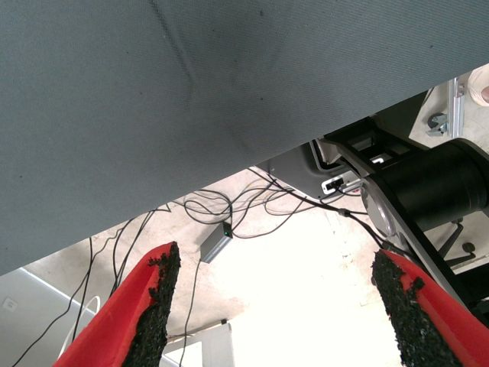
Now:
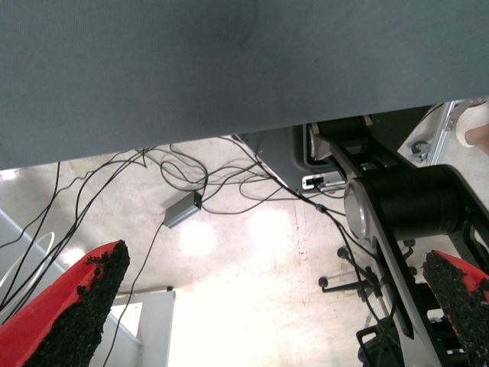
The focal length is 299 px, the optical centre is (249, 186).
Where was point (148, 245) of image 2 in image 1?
[192, 283]
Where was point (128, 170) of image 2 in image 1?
[155, 217]
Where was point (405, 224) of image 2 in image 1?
[430, 211]
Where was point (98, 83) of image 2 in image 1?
[70, 177]
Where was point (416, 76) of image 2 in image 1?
[367, 85]
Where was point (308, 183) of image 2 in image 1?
[328, 187]
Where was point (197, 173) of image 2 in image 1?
[220, 204]
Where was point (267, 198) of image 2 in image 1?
[295, 210]
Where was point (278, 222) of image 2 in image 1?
[312, 231]
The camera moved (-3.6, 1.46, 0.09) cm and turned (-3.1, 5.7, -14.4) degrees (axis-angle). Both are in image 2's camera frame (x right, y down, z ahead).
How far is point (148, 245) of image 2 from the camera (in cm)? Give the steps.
In image 1: (192, 283)
Lens distortion: small
Without the rotation = (192, 283) rotated by (3.1, -5.7, 14.4) degrees = (141, 247)
Disparity in x = 141 - 148 = -7 px, too small to triangulate
Depth ~ 159.2 cm
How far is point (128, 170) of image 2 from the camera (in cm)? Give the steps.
In image 1: (155, 217)
Lens distortion: small
Without the rotation = (155, 217) rotated by (3.1, -5.7, 14.4) degrees = (119, 173)
Disparity in x = 119 - 128 = -9 px, too small to triangulate
Depth ~ 126.4 cm
